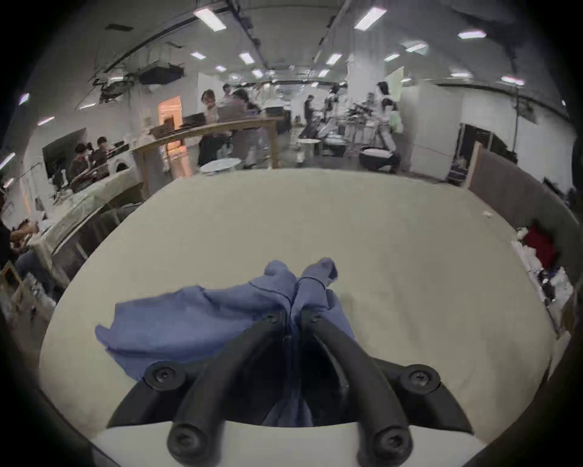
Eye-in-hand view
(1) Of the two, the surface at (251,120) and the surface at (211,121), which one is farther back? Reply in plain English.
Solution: My answer is the surface at (211,121).
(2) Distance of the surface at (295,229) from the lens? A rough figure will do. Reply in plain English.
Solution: Somewhere near 41 centimeters.
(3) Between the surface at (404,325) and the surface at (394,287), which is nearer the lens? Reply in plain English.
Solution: The surface at (404,325) is in front.
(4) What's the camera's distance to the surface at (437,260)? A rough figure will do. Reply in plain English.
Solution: Looks like 31 centimeters.
